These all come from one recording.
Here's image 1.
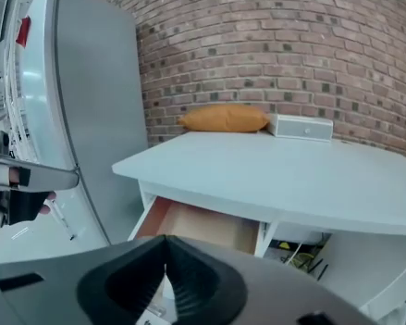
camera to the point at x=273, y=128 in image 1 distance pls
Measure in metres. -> 0.566
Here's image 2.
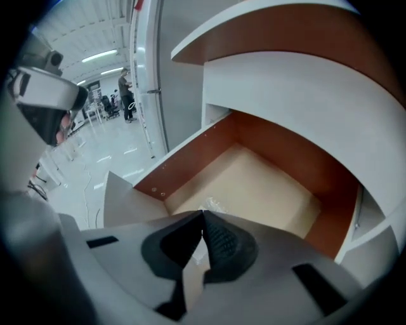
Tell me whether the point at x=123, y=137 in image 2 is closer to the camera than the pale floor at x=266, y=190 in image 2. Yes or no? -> no
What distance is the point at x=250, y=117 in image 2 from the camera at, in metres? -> 0.178
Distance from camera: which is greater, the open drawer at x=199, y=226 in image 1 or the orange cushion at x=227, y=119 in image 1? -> orange cushion
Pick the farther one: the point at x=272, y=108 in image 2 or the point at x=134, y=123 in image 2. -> point at x=134, y=123 in image 2
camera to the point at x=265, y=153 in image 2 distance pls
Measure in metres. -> 0.206
